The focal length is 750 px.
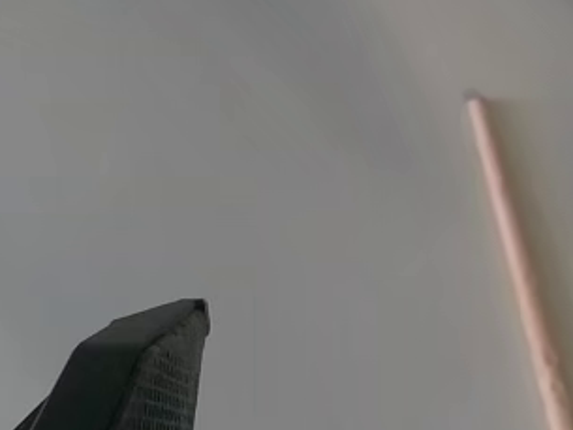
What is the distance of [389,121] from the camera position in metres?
0.17

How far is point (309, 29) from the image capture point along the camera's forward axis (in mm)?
172

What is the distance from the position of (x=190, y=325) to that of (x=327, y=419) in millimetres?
66

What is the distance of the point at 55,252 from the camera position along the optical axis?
0.520 ft

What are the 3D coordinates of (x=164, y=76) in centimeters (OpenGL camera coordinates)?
(-2.6, 3.0, -16.7)

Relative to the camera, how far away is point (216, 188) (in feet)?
0.54

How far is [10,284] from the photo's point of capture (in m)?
0.16

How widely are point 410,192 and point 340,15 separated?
0.144 ft

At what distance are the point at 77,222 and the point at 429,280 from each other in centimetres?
7.7

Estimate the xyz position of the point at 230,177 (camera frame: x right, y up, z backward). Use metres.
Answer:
(-0.012, 0.008, -0.164)

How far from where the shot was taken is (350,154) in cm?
16.7

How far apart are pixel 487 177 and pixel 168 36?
3.10 inches

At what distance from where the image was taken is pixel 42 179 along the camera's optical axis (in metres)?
0.16

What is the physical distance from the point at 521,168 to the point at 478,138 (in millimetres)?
12

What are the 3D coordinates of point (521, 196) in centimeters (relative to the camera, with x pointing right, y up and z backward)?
(5.5, 0.4, -16.9)

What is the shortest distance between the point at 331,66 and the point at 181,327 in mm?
94

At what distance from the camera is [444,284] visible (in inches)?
6.46

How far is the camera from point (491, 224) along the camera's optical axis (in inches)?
6.59
